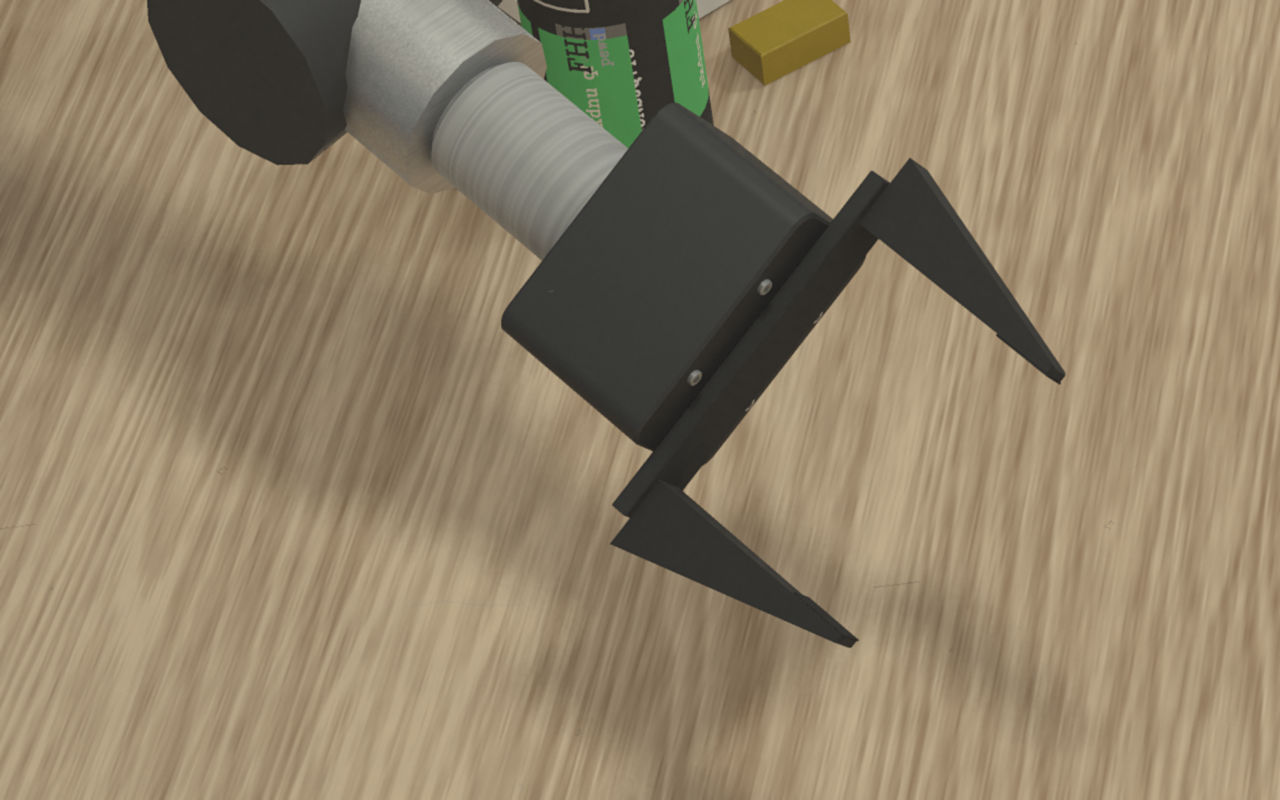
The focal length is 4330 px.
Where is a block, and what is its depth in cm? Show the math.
Position in the image: (788, 37)
Edges: (737, 61), (841, 8)
Size in the image = sqrt((841 - 737)**2 + (61 - 8)**2) = 117 px
Real size ~ 4.6 cm
Distance from the camera = focal length * real size / size in the image = 4330 * 4.6 / 117 = 170.2 cm
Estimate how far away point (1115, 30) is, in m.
1.68
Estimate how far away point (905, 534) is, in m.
1.50
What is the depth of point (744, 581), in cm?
128.2
